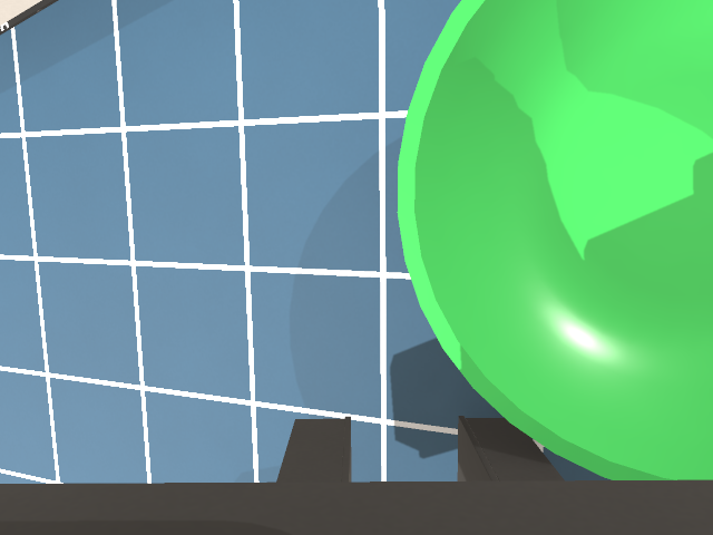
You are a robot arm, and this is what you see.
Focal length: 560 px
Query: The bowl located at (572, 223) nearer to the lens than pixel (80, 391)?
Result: Yep
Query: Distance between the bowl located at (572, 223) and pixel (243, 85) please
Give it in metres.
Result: 0.078 metres
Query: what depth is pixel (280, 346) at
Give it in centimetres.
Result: 13.6 centimetres
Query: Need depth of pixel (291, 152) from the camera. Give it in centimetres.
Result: 12.7 centimetres
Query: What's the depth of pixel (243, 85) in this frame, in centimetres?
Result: 12.9 centimetres
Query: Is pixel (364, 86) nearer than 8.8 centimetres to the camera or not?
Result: Nope
